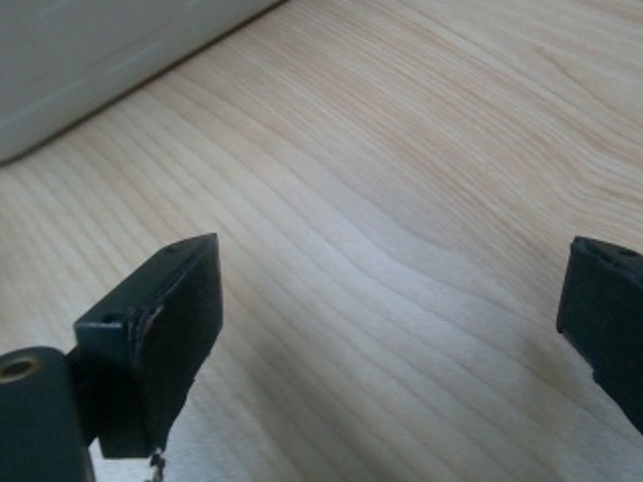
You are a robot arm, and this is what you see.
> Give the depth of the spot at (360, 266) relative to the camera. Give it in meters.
0.123 m
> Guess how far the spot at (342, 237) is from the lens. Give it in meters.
0.129 m
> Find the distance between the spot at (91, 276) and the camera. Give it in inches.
5.2 in
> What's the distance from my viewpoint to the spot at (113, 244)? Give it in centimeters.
13.7 cm
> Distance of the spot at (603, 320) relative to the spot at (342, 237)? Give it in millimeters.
71 mm
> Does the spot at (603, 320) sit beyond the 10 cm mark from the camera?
nope
